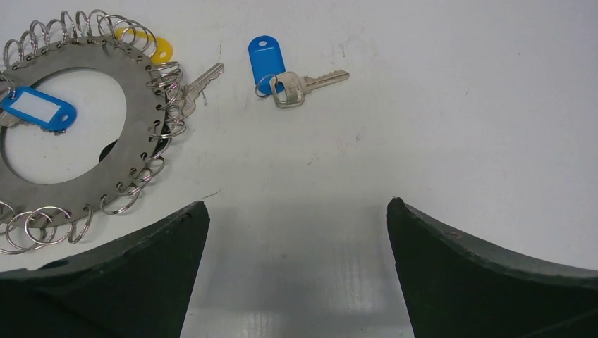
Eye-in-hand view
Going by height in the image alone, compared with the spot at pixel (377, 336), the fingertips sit higher.
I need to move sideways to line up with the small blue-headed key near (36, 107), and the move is 0.172 m left.
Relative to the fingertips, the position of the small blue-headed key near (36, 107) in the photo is higher.
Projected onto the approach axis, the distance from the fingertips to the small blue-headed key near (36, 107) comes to 0.078 m.
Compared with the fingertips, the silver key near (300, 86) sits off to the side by 0.004 m right.
